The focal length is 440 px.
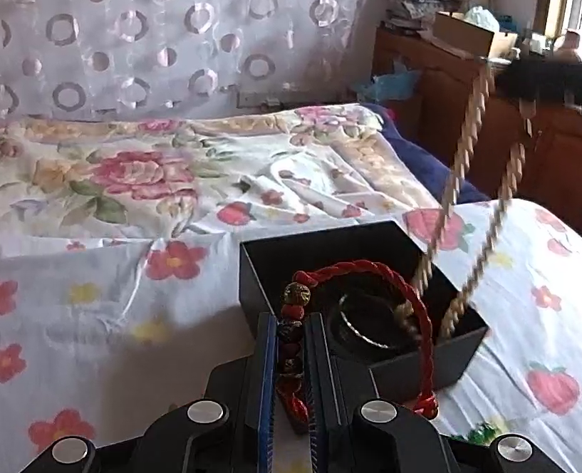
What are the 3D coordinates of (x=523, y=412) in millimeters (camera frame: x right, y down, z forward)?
(162, 126, 260)

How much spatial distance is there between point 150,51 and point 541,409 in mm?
2004

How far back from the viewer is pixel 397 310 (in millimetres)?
308

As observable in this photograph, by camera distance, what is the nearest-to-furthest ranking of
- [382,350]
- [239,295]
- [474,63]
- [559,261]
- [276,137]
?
[382,350]
[239,295]
[559,261]
[276,137]
[474,63]

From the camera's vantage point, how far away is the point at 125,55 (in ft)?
5.817

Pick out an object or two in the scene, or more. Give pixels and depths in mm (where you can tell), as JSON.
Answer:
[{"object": "open black box", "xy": [292, 261]}, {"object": "pale bead necklace", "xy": [466, 154]}, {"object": "flower-print bedspread", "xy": [64, 346], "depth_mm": 279}, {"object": "red cord bracelet", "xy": [363, 296]}]

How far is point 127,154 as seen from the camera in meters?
1.131

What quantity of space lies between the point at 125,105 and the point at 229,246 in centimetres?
179.4

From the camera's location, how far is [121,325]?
0.303m

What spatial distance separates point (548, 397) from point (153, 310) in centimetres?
30.6

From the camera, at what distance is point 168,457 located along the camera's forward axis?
0.067 metres

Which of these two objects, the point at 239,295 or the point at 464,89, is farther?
the point at 464,89

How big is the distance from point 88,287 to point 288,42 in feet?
6.398

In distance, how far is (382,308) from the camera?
0.322m

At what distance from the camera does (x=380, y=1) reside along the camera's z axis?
2.048 m

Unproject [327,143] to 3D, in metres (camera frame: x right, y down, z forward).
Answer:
(0.108, -0.276, 1.285)

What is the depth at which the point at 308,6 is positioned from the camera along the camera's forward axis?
1.929m

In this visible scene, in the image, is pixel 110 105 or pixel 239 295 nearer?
pixel 239 295
